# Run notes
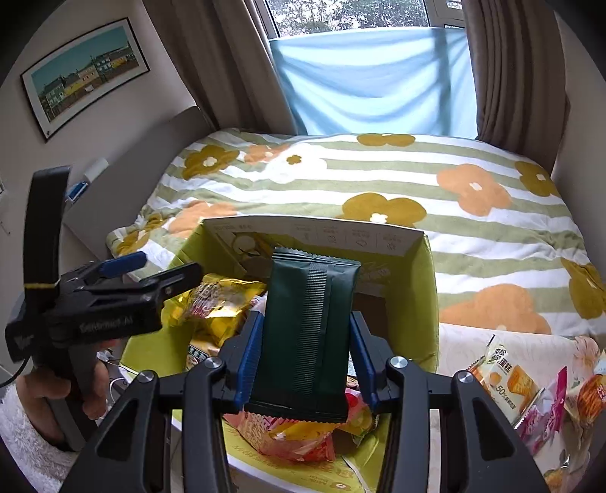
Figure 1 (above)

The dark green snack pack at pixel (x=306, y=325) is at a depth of 4.2in.
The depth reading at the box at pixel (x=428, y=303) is 6.9in.
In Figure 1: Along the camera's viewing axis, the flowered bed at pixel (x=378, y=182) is 29.0in out.
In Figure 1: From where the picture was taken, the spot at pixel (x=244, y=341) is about 3.6in away.
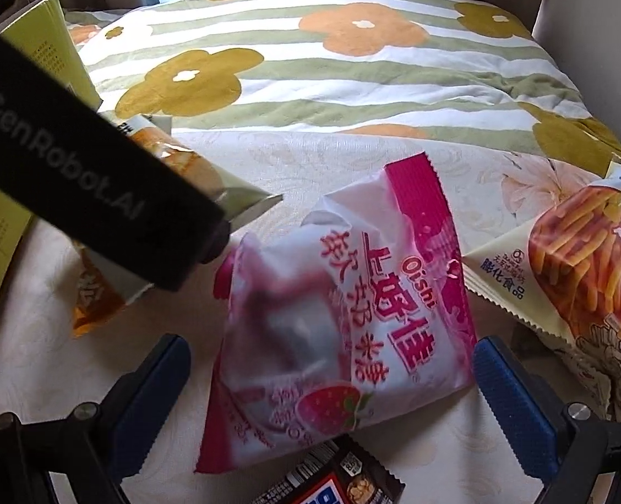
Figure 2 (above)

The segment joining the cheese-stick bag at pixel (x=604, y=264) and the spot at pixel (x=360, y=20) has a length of 30.1in.
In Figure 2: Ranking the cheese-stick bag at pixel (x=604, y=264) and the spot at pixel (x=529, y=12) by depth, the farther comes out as the spot at pixel (x=529, y=12).
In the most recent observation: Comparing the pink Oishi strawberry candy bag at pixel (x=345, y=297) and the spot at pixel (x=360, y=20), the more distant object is the spot at pixel (x=360, y=20).
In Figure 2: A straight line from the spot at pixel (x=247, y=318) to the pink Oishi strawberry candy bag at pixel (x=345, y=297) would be 1.2in long.
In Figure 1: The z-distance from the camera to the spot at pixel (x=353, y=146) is 36.0in.
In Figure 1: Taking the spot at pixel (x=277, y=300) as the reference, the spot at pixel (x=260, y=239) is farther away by 7.6in.
